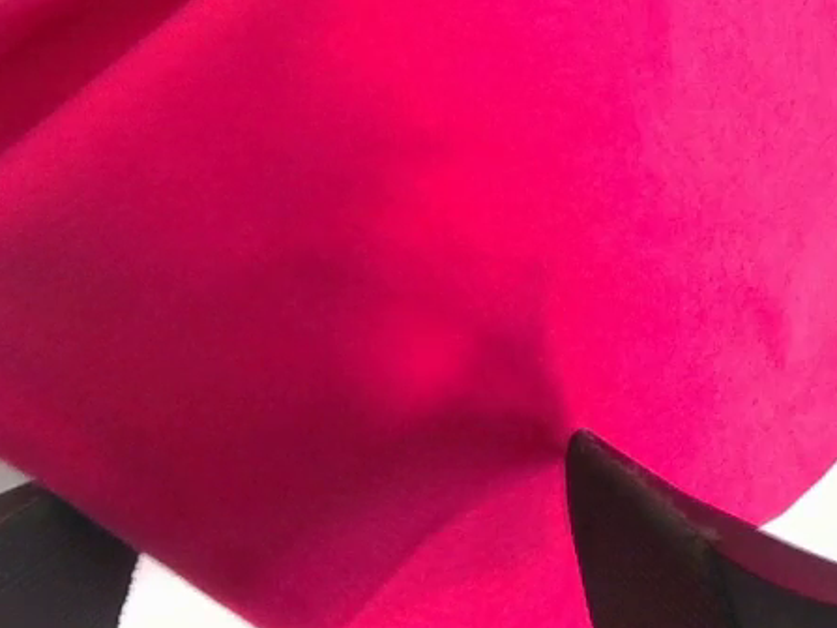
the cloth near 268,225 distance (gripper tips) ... 52 mm.
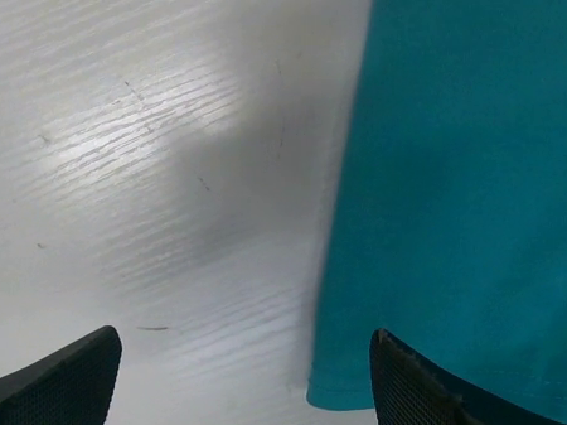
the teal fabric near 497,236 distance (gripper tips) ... 118 mm.
